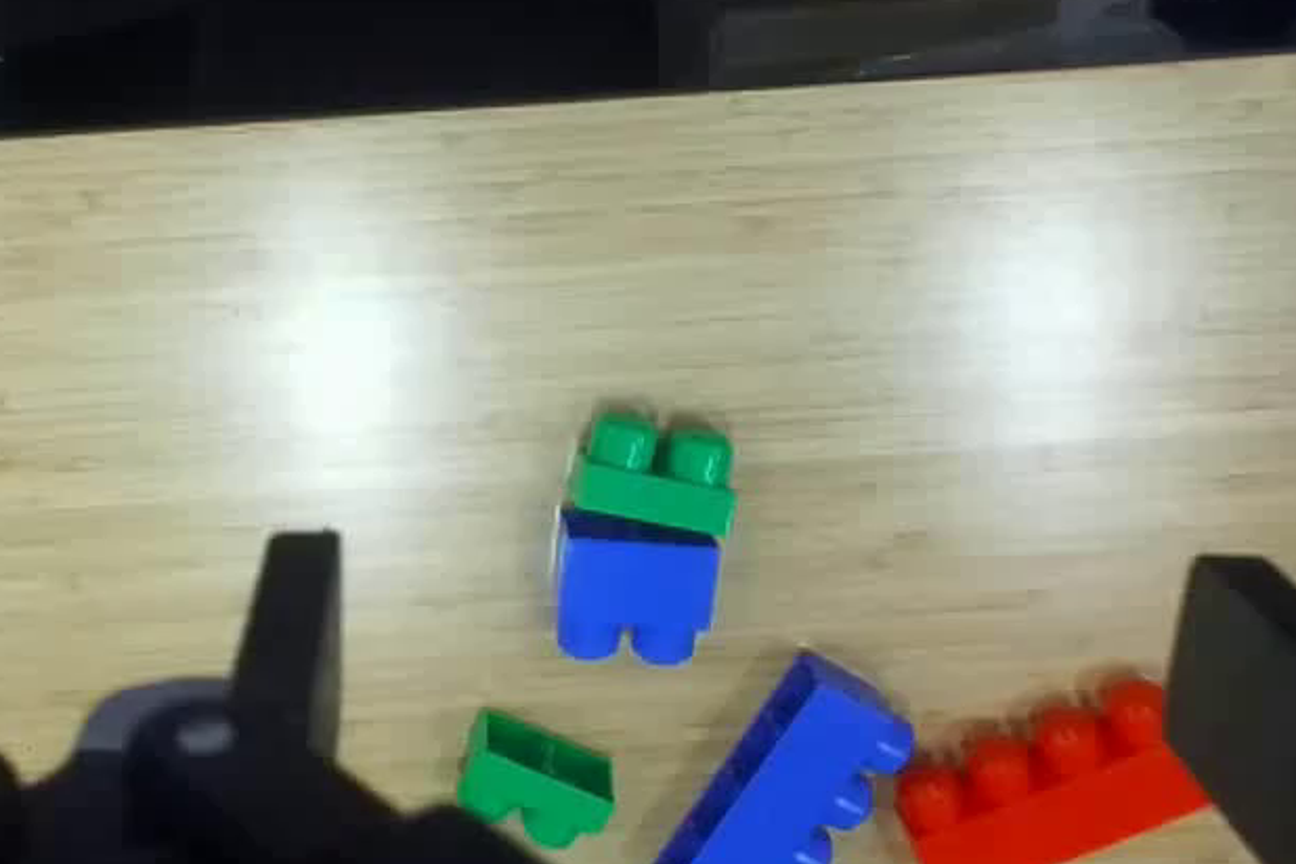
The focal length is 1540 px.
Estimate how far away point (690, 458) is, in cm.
61.4
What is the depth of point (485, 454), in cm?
64.2
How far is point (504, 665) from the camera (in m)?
0.675
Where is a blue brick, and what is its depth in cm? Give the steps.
Location: (831, 737)
Endpoints: (721, 767), (829, 843)
Apparent size = √((829 - 721)² + (843 - 767)²) = 132 px
Physical size ≈ 5.7 cm
Depth = focal length · physical size / apparent size = 1540 · 5.7 / 132 = 66.5 cm
